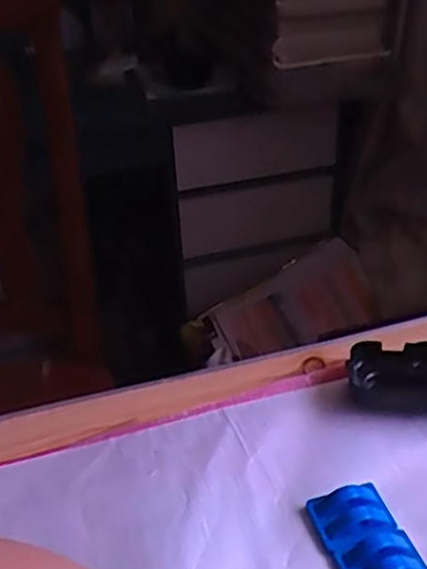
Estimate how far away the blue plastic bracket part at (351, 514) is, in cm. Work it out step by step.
Edge pixels: (314, 529), (383, 501)
Physical size ≈ 4.3 cm
Size in the image = √((383 - 314)² + (529 - 501)²) = 74 px
Focal length ≈ 690 px
Distance = focal length × physical size / size in the image = 690 × 4.3 / 74 = 40.1 cm
